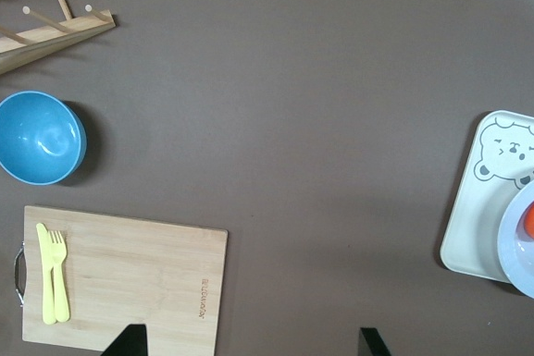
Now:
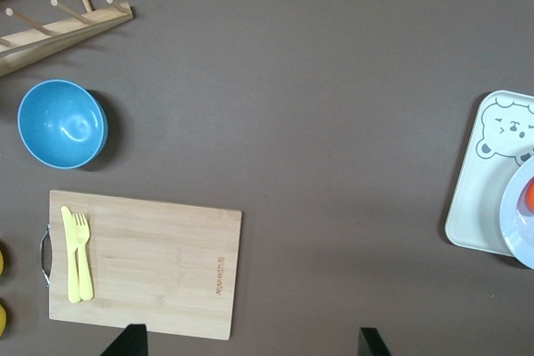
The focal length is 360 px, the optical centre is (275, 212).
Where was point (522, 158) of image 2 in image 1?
[522, 181]
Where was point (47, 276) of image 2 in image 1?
[21, 295]
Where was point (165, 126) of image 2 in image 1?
[147, 140]
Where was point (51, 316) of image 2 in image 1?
[24, 338]
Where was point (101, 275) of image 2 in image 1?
[78, 295]
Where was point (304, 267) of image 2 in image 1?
[293, 290]
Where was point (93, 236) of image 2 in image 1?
[69, 254]
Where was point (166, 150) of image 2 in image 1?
[148, 166]
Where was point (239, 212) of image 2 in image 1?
[224, 232]
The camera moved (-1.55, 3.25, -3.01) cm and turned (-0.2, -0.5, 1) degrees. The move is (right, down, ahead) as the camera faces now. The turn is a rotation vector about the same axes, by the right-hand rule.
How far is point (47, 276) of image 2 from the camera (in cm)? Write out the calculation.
Same point in image 1: (21, 295)
Lens distortion: small
With the camera's turn undone = (21, 295) rotated by (0.2, 0.5, -1) degrees = (27, 298)
Parallax in y = 298 − 276 = 22 px
Pixels from centre = 298 − 212 = 86 px
Depth = (focal length × move down − pixels from centre × move ahead) ÷ parallax = (360 × 3.25 − 86 × (-3.01)) ÷ 22 = (1170 − (-258.86)) ÷ 22 = 1428.86 ÷ 22 = 64.9 cm
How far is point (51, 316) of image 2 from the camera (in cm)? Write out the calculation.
Same point in image 1: (24, 338)
Lens distortion: small
With the camera's turn undone = (24, 338) rotated by (0.2, 0.5, -1) degrees = (31, 340)
Parallax in y = 340 − 316 = 24 px
Pixels from centre = 340 − 212 = 128 px
Depth = (focal length × move down − pixels from centre × move ahead) ÷ parallax = (360 × 3.25 − 128 × (-3.01)) ÷ 24 = (1170 − (-385.28)) ÷ 24 = 1555.28 ÷ 24 = 64.8 cm
